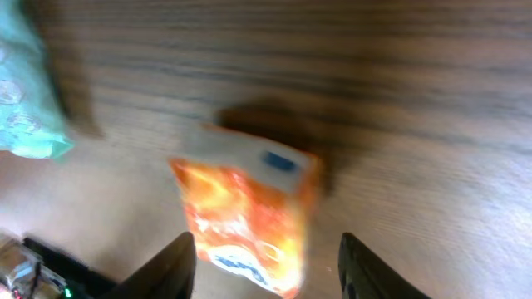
Sideways move to line up with the pale green pouch, please.
Answer:
124mm to the left.
Depth to the pale green pouch, please.
Answer:
Approximately 145mm.
